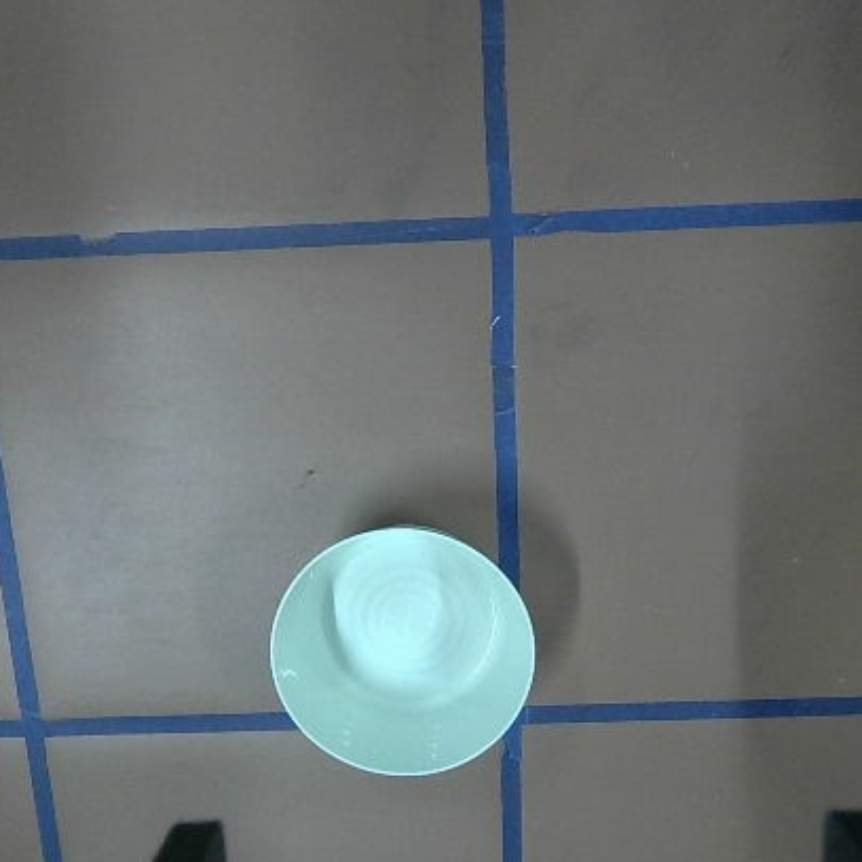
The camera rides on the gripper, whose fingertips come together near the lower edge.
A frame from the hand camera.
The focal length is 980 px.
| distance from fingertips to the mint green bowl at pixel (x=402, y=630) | 324 mm |
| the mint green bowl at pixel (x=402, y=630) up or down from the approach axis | down |
